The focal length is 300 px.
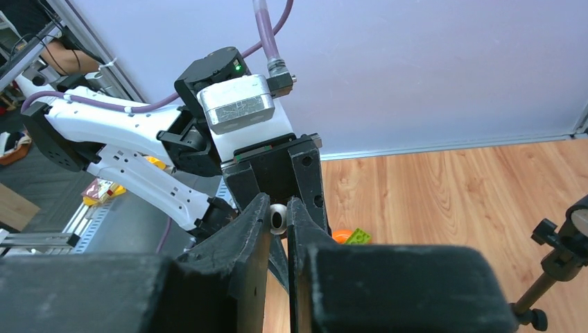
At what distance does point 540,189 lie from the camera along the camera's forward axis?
1.837ft

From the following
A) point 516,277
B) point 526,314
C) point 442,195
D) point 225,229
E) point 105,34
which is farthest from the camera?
point 105,34

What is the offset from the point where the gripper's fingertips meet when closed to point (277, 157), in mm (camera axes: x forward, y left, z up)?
(70, 4, 24)

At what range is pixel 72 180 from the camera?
8.333ft

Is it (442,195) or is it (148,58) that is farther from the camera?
(148,58)

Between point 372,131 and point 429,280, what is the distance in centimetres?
74.6

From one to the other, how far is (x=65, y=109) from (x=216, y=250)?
16.32 inches

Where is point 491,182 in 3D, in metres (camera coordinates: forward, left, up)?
(0.596, -0.406, -0.035)

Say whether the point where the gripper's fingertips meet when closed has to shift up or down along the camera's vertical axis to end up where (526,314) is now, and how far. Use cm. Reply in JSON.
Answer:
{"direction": "down", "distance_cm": 14.2}

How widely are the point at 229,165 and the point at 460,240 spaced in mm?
497

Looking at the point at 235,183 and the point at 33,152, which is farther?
the point at 33,152

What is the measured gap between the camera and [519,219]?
0.54m

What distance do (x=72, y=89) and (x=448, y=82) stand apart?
2.202 ft

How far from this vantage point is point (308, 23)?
57.0 centimetres

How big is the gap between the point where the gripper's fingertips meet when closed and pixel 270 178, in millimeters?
80

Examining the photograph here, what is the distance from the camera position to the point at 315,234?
0.09m

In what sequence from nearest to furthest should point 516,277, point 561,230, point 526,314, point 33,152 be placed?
point 561,230 < point 526,314 < point 516,277 < point 33,152

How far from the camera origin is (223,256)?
75 mm

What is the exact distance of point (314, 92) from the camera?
68.6 cm

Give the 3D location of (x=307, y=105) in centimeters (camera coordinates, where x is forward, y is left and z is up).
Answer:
(71.6, -4.0, 14.3)

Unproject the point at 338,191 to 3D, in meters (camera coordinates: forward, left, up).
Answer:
(0.685, -0.108, -0.061)

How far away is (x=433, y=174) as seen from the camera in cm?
64.5

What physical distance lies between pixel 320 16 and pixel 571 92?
1.753 ft

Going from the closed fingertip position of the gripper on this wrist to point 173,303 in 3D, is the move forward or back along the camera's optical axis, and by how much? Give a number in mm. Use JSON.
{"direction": "back", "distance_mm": 110}

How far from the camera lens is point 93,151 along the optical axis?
44.7 centimetres

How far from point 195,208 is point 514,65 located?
2.192 feet

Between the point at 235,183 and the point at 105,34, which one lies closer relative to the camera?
the point at 235,183
